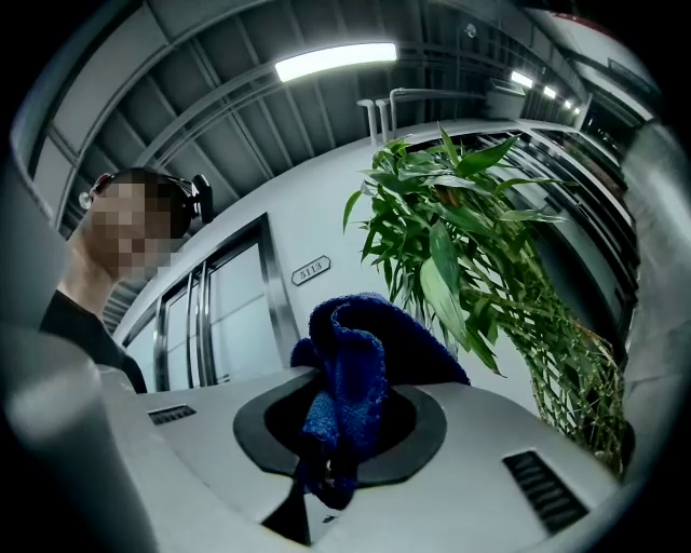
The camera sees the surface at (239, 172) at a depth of 151 cm.
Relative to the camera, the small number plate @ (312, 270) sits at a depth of 98 cm.
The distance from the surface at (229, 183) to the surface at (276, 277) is 154 cm.
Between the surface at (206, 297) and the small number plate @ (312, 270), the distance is 109 cm.
